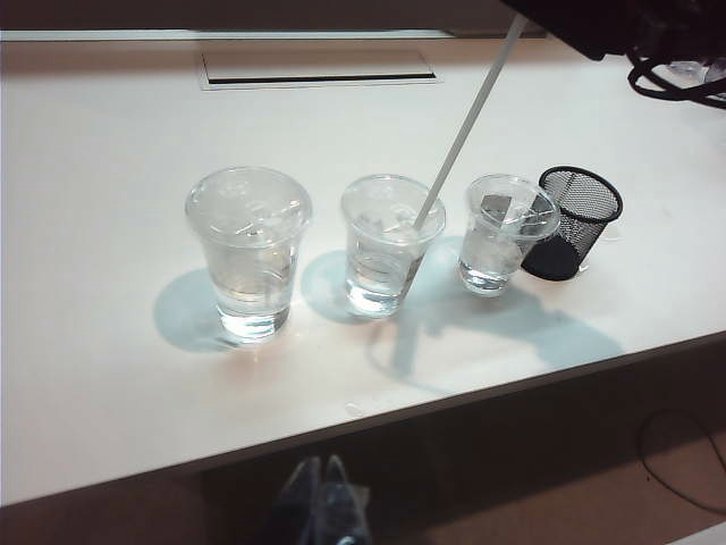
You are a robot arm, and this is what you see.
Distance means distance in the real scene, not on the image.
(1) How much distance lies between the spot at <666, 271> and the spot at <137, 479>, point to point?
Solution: It's about 62.0 cm.
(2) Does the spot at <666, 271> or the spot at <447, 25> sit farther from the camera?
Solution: The spot at <447, 25> is the farther one.
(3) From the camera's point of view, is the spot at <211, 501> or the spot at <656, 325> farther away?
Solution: I think the spot at <211, 501>.
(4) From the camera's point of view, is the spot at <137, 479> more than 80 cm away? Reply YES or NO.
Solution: NO
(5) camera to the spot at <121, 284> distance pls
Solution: 51.3 cm.
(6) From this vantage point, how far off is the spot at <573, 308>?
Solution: It's about 58.2 cm away.
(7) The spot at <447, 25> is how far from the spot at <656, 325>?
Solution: approx 67.2 cm
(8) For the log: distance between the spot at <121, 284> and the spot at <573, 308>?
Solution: Best guess: 48.0 cm.
